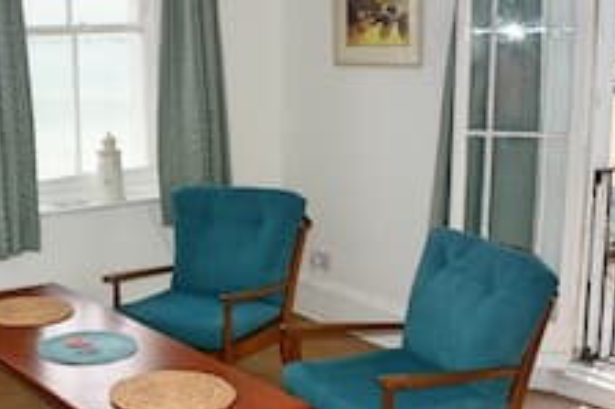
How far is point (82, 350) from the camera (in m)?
3.701
